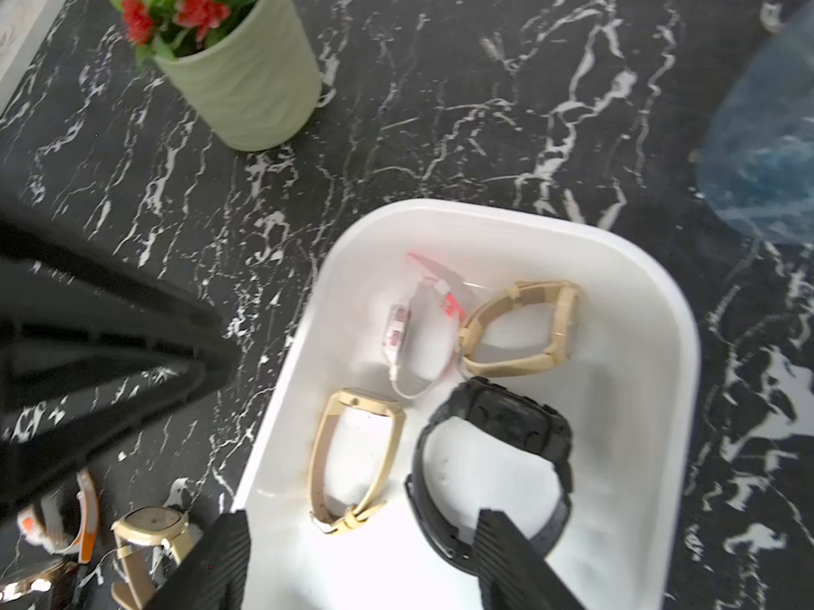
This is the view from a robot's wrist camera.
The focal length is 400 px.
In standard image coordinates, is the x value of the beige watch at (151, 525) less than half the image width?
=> Yes
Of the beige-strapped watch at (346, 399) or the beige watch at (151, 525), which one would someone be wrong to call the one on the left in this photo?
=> The beige-strapped watch
